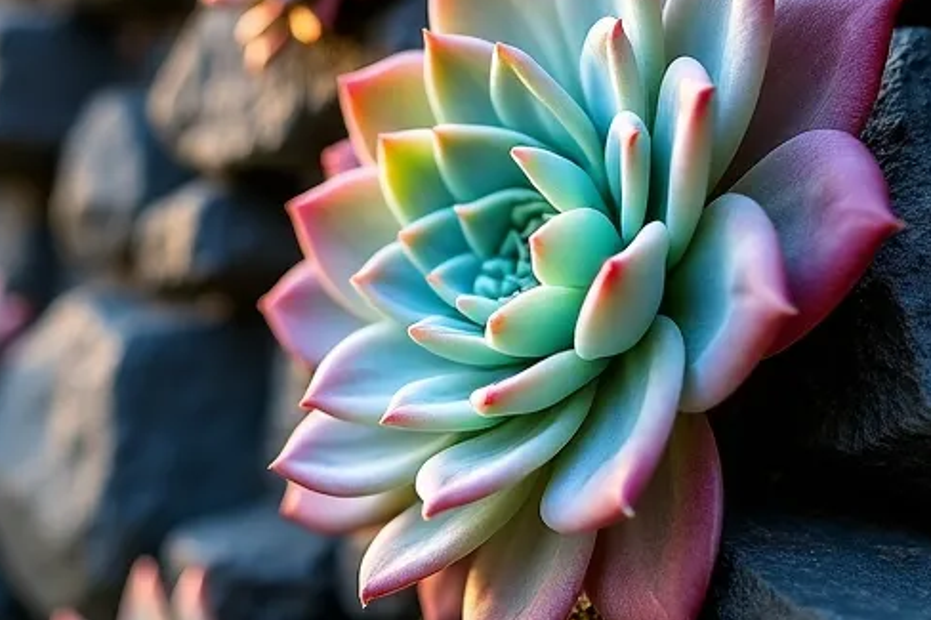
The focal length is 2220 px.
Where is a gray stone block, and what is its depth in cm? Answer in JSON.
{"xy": [115, 443], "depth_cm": 61.4}
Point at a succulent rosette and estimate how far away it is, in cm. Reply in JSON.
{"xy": [579, 254], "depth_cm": 41.1}
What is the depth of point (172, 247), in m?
0.614
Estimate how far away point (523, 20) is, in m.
0.451
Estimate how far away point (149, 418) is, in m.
0.615
